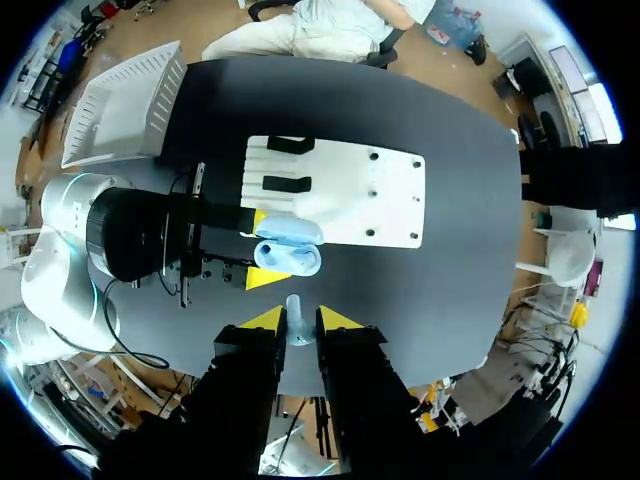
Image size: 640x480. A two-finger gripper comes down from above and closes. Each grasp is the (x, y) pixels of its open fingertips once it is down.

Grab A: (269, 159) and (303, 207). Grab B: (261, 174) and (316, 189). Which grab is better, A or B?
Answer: B

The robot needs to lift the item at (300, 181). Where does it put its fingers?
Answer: [[258, 185], [317, 186]]

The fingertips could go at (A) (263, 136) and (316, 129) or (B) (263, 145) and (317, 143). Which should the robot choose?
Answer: B

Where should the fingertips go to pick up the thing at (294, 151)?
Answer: [[289, 161], [291, 135]]

